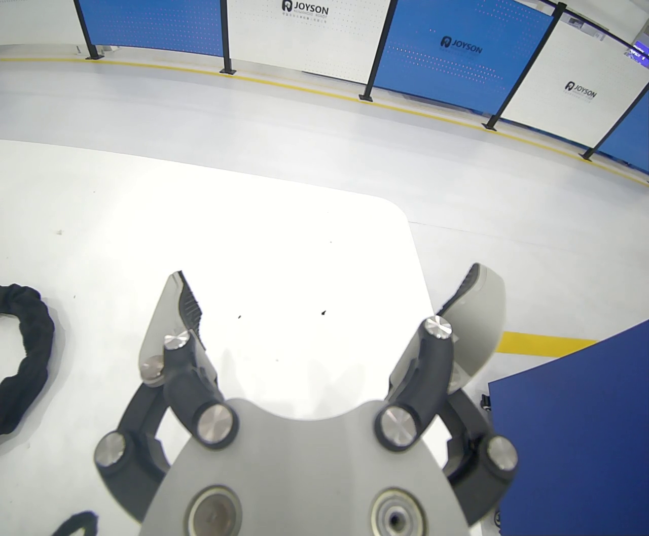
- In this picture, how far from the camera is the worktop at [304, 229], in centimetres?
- 35.6 cm or so.
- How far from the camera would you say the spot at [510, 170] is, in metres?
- It's about 2.028 m away.
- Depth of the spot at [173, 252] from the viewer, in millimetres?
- Approximately 300 mm.
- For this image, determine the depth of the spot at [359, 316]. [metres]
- 0.282 m from the camera.
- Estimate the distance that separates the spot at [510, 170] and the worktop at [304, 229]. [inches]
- I'd say 101.6 in.
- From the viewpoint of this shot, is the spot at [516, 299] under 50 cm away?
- no
